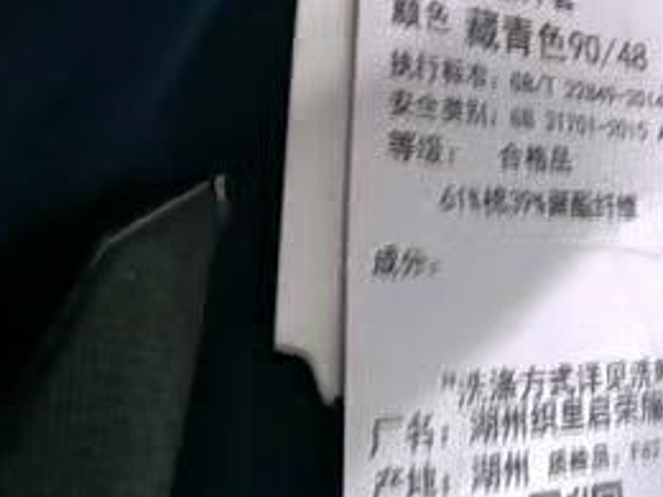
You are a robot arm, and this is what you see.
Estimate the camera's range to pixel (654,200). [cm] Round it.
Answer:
12 centimetres
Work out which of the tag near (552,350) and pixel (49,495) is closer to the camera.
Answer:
pixel (49,495)
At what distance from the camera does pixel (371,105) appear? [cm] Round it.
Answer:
10 centimetres
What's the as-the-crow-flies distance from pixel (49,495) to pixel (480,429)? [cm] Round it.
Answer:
5 centimetres
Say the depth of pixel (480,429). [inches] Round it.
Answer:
4 inches
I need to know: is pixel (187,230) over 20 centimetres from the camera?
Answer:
no
